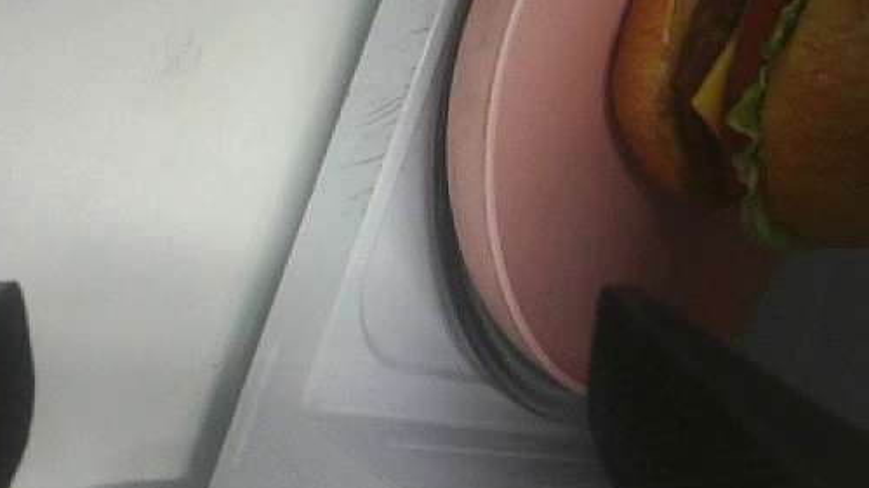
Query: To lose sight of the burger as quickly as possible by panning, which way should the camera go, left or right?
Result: Left
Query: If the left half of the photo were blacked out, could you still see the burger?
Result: Yes
